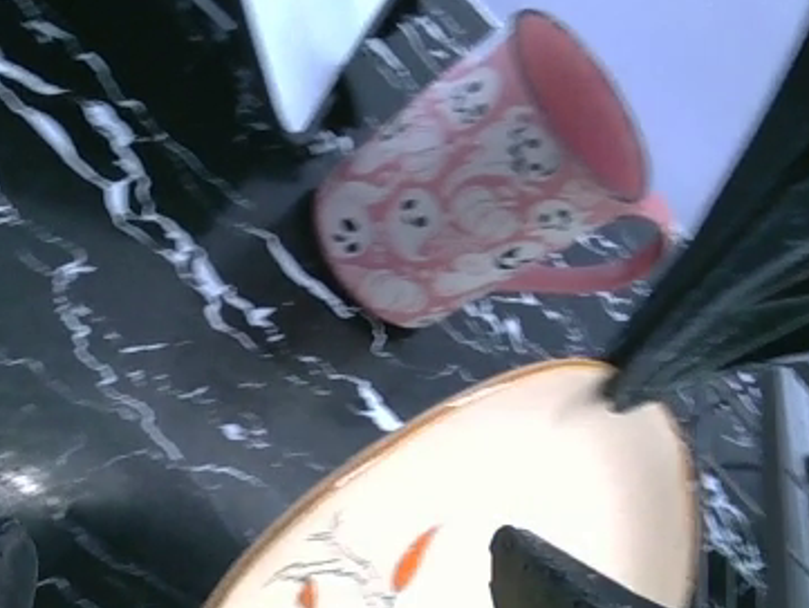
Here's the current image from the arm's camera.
Please work out how wide the pink cup near (521,153) is.
1. 5.3 inches 2. 9.0 inches 3. 3.1 inches 4. 15.1 inches
1

